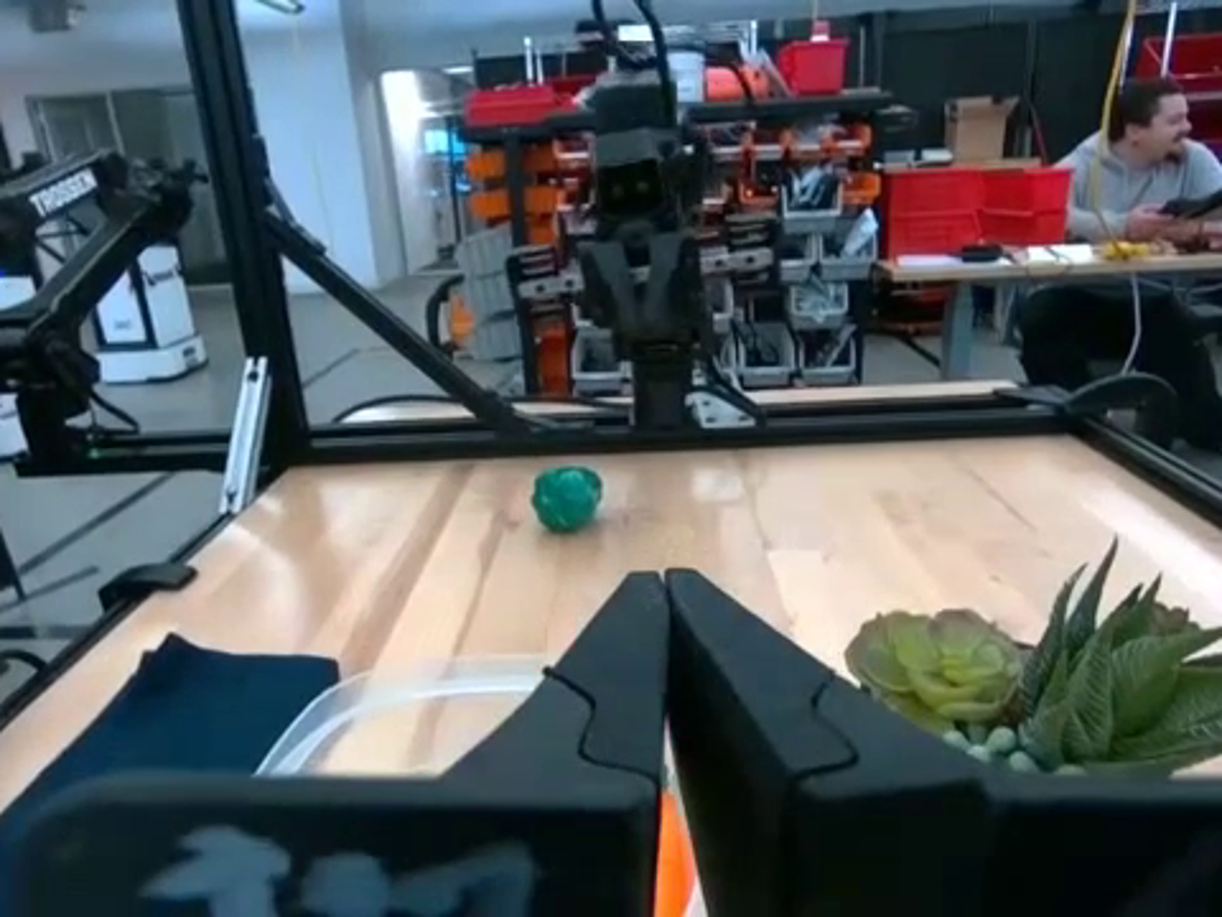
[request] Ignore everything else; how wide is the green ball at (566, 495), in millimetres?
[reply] 48 millimetres
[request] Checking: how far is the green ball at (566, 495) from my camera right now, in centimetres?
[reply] 58.8 centimetres
